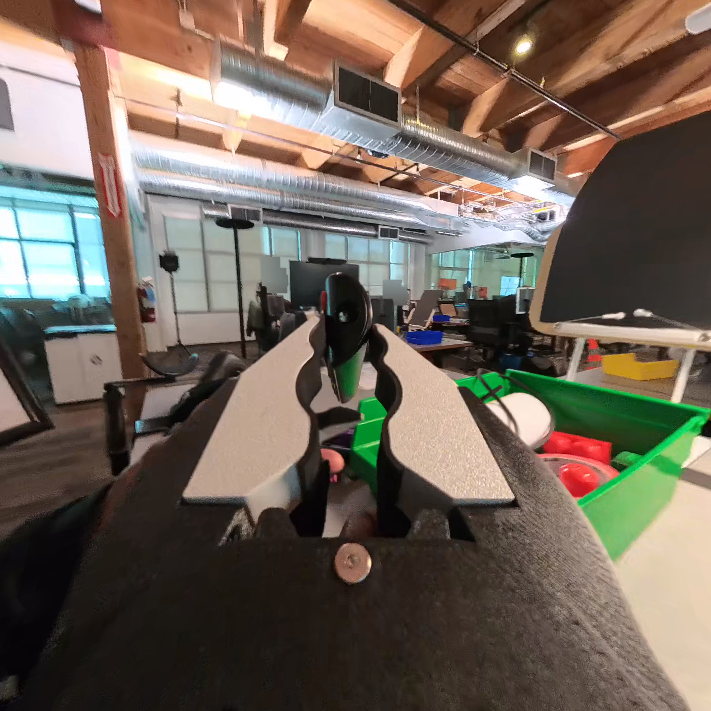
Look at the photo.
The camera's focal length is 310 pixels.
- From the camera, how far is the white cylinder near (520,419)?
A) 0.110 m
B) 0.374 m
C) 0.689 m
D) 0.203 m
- B)
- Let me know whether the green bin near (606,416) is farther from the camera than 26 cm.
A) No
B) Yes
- B)
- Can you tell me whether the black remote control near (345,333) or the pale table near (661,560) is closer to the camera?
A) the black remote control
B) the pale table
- A)
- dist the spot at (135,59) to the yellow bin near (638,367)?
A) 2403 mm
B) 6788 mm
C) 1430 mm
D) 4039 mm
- D)
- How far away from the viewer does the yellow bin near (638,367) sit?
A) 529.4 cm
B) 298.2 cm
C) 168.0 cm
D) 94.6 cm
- C)
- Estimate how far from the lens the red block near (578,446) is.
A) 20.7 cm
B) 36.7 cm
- B)
